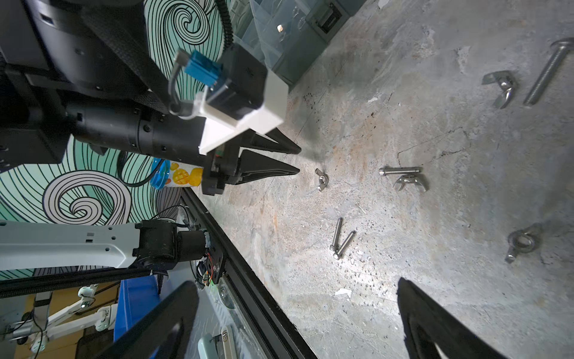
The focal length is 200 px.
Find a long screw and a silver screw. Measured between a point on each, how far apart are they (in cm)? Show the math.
Long screw: at (339, 221), depth ≈ 23.5 cm
Silver screw: at (337, 255), depth ≈ 22.8 cm
Offset across the image ≈ 3.4 cm
Depth offset = 23.5 - 22.8 = 0.7 cm
Total distance = √(offset across the image² + depth offset²) = √(3.4² + 0.7²) = 3.5 cm
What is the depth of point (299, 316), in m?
0.263
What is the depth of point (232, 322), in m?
0.365
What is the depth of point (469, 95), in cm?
16.6
